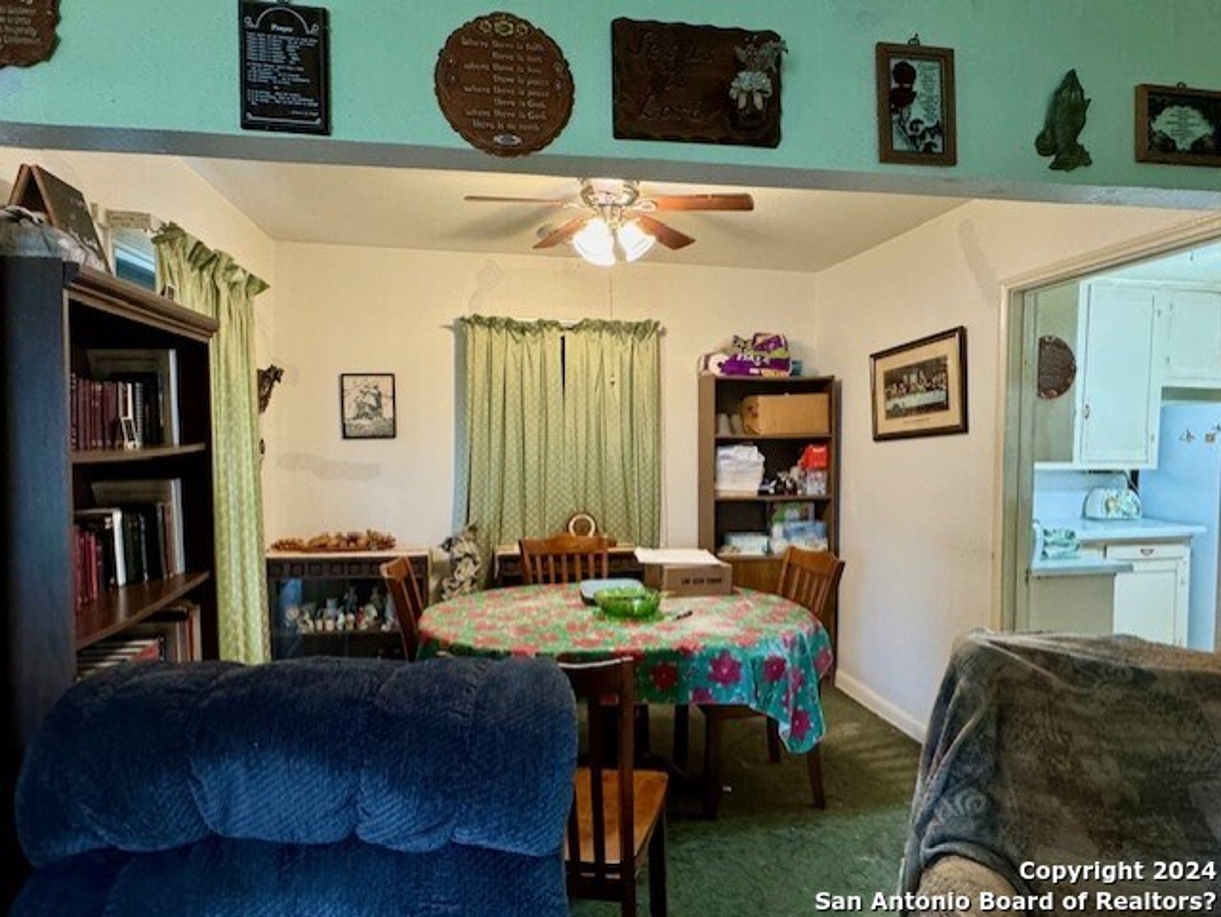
Input: Longest side of the curtain rod at (567, 323) — how long?
Output: 1.10 m
Input: Find which of the curtain rod at (567, 323) and the book on shelf at (147, 525) lies farther from the camera.
Output: the curtain rod
Input: Set the gripper width for the round wall medallion at (504, 84): how wide is it?
Output: 0.30 m
Input: Whats the length of the book on shelf at (147, 525)
Output: 0.27 m
Input: What's the physical length of the cardboard box on shelf at (786, 414)?
Output: 0.45 m
Input: Give me the range from the camera to the round wall medallion at (504, 84).
Output: 1.76 m
